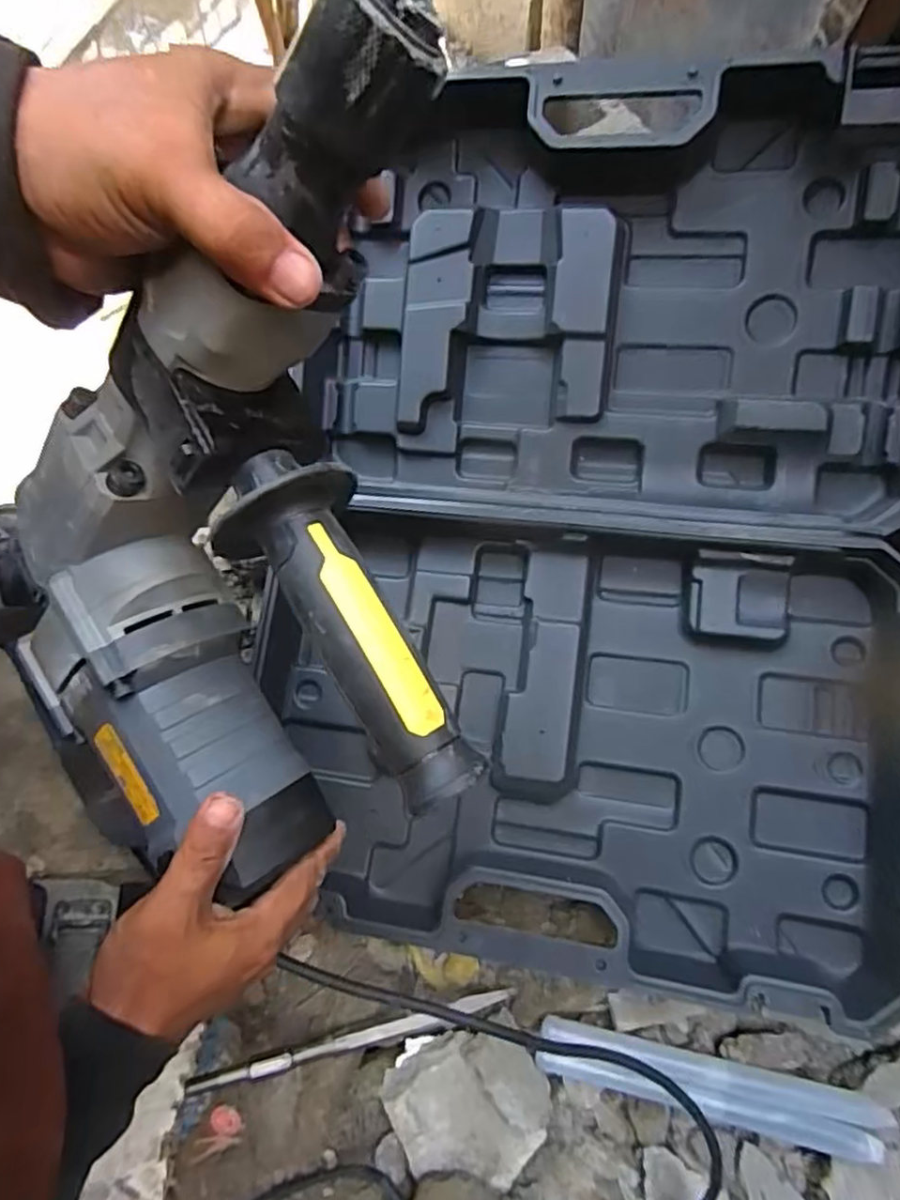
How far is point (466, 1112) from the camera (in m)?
0.55
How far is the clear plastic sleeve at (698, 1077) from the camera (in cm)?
57.7
